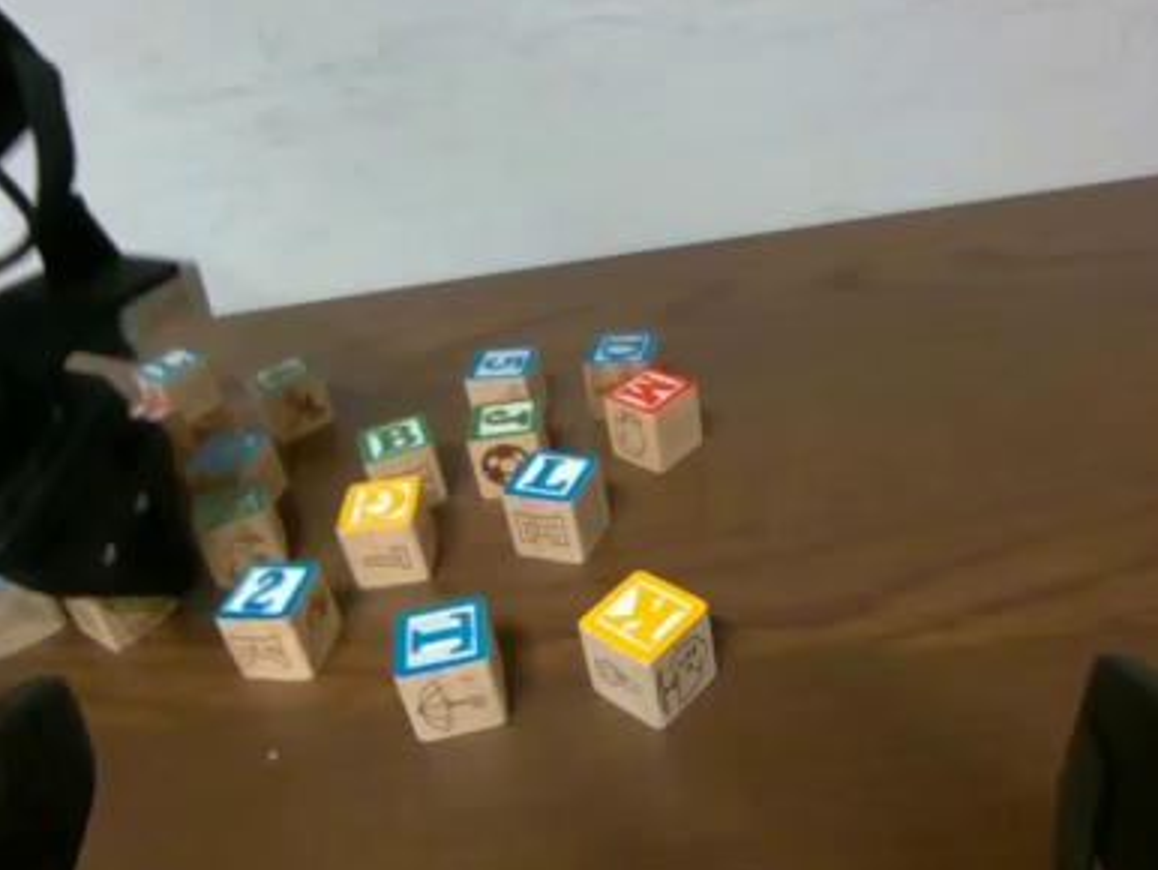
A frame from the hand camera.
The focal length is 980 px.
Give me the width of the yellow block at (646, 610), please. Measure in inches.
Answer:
1.1
